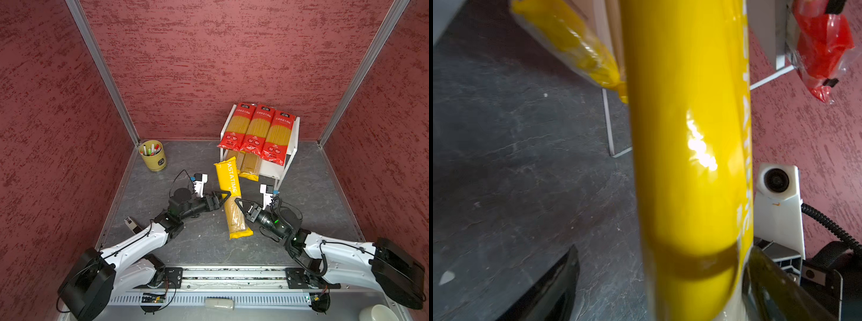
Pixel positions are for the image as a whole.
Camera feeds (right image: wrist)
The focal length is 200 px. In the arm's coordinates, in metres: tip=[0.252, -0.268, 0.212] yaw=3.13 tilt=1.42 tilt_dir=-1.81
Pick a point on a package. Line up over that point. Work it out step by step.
Package: at (689, 123)
Spot straight below the gripper: (465, 309)
Offset right in the picture ≈ -0.051 m, after correcting for the viewing angle (in raw pixels, the point is right of the landing spot)
Offset up in the picture ≈ 0.012 m
Picture right, in the arm's axes = (cos(yaw), sin(yaw)) = (cos(3.13), sin(3.13)) = (-1.000, 0.012)
Picture up, in the arm's axes = (-sin(yaw), cos(yaw)) = (-0.012, -1.000)
Move = offset right × picture right + offset up × picture up = -0.051 × (-1.000, 0.012) + 0.012 × (-0.012, -1.000) = (0.051, -0.013) m
New position = tip + move = (0.252, -0.268) + (0.051, -0.013) = (0.303, -0.281) m
Distance to move = √(0.051² + (-0.013)²) = 0.053 m
Already lined up (within 0.02 m)? 0.053 ≥ 0.02, so no
